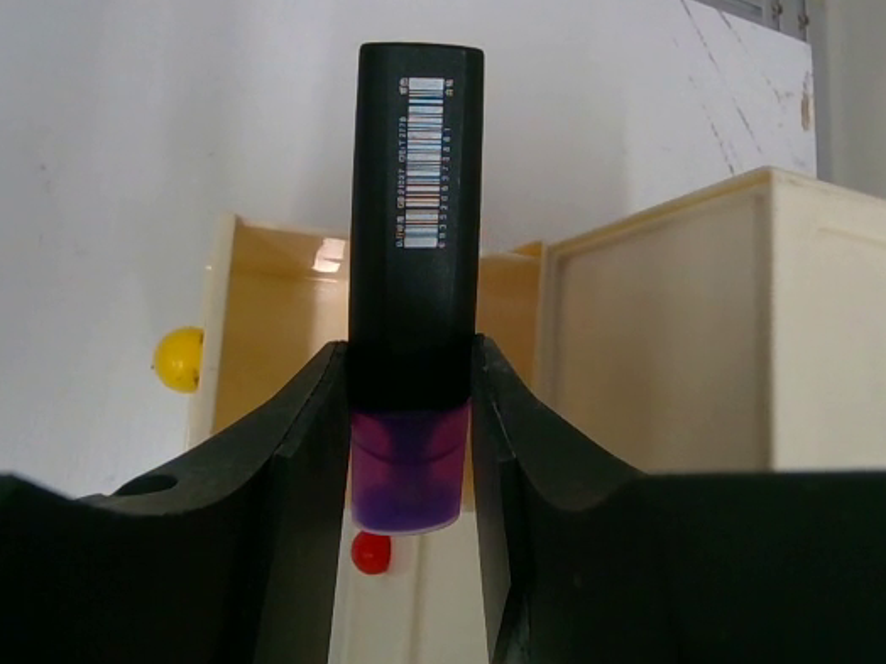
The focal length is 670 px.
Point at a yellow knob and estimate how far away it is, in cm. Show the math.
Position in the image: (180, 350)
Opposite edges: (173, 389), (181, 329)
Apparent size = sqrt((181 - 173)^2 + (389 - 329)^2) = 61 px
True size: about 1.7 cm
Distance = focal length * true size / apparent size = 670 * 1.7 / 61 = 18.7 cm
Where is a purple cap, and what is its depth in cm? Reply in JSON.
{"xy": [408, 455], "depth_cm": 14.0}
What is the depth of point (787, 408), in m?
0.12
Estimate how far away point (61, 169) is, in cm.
29.3
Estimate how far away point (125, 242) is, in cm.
29.9
